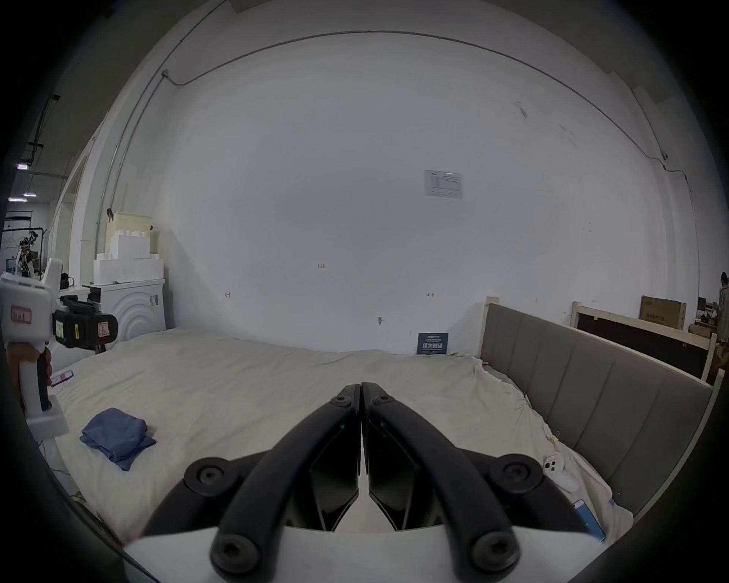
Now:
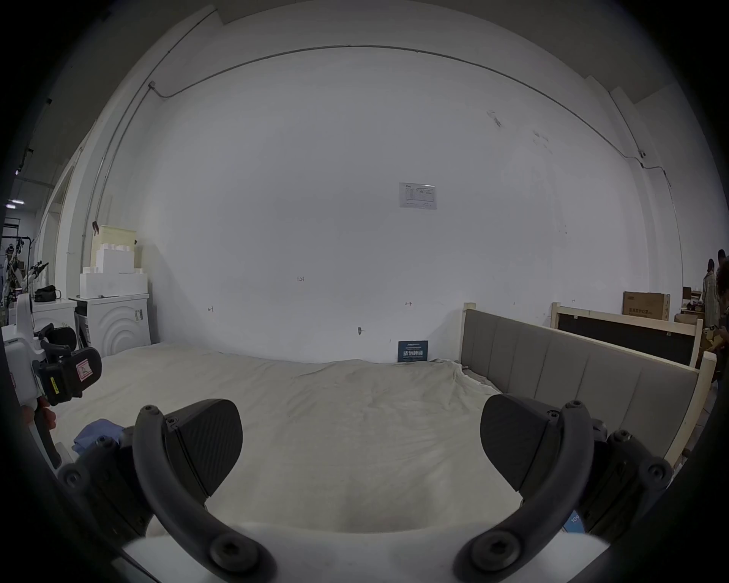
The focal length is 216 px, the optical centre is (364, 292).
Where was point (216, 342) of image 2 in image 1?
[233, 328]
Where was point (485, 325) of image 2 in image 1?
[508, 321]
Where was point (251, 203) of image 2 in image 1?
[270, 188]
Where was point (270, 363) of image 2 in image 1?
[287, 351]
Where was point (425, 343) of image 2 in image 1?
[445, 336]
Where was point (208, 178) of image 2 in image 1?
[226, 163]
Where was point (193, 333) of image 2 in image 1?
[209, 318]
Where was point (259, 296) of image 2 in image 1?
[277, 282]
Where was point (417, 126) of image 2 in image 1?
[441, 113]
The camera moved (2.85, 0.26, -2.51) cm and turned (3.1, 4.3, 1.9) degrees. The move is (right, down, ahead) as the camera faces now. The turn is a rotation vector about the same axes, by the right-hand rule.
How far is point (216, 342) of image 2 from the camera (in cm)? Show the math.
In image 1: (233, 328)
Lens distortion: too large to triangulate
Depth: about 118.1 cm
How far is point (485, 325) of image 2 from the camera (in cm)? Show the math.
In image 1: (508, 321)
Lens distortion: too large to triangulate
Depth: about 86.9 cm
